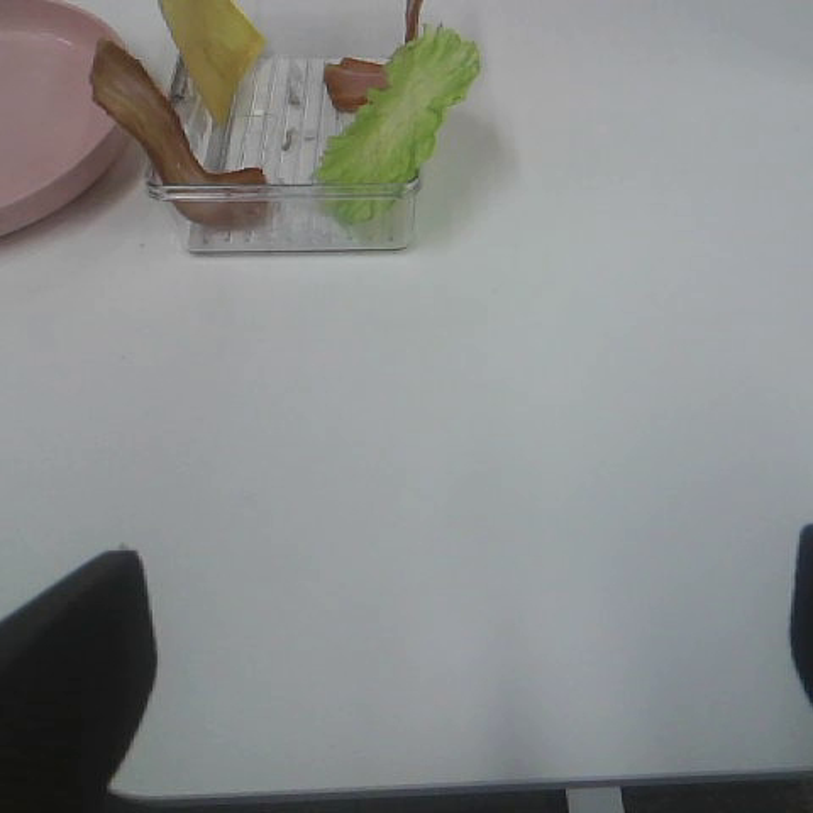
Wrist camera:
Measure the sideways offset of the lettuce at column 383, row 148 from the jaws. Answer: left 3.2cm
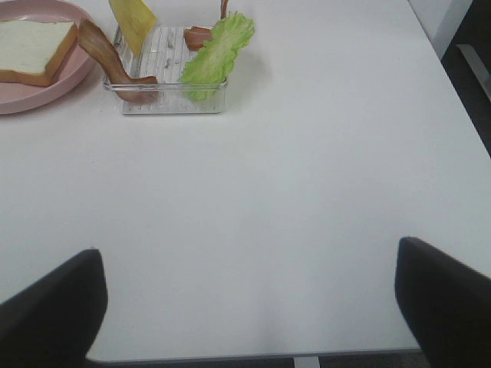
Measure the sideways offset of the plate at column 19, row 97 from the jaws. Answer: left 25.5cm
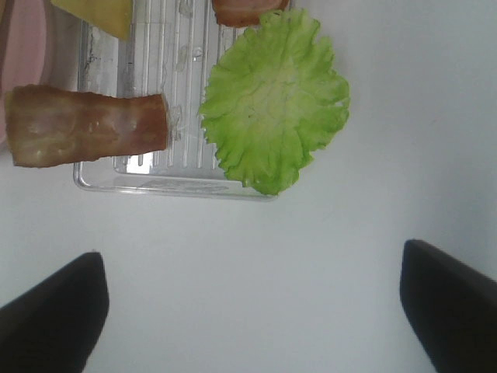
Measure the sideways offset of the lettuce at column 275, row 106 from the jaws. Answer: right 2.0cm
